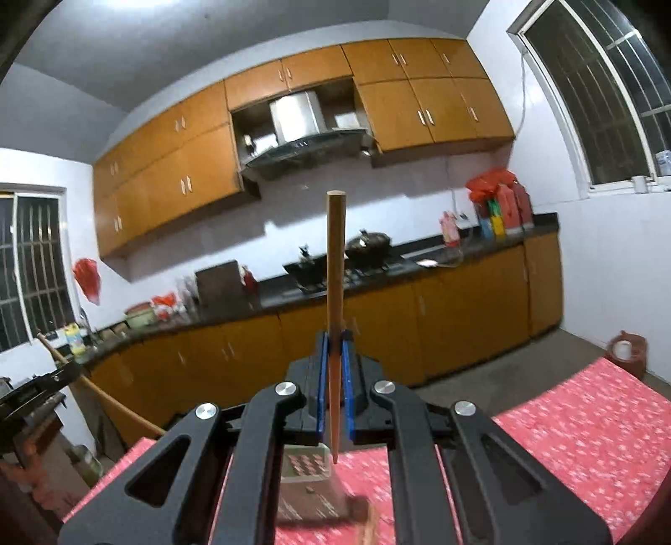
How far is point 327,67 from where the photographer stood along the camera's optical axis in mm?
1422

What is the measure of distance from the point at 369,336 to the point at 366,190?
1.083 metres

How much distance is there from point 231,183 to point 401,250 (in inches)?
51.45

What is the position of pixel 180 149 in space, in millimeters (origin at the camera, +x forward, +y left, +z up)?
(1523, 1153, 913)

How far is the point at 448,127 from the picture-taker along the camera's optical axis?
1.449 m

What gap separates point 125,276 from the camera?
200.8cm

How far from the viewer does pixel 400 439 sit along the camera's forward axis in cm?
5.6

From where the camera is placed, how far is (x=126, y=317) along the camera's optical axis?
1753mm

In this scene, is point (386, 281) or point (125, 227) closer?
point (386, 281)

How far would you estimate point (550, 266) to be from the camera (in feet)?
4.306

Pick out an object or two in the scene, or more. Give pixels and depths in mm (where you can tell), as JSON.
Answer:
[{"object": "perforated utensil holder", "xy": [308, 482], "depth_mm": 228}, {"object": "red jar", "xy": [627, 352]}]

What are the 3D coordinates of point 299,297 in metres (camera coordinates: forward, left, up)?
(1.450, 0.203, -0.140)

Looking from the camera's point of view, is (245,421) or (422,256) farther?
(422,256)

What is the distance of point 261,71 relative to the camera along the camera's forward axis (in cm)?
143.0

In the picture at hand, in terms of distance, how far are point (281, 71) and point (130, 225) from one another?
5.556 feet

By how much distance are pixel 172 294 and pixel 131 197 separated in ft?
3.122

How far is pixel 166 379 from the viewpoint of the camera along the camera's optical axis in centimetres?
151.8

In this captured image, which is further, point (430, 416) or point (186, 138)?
point (186, 138)
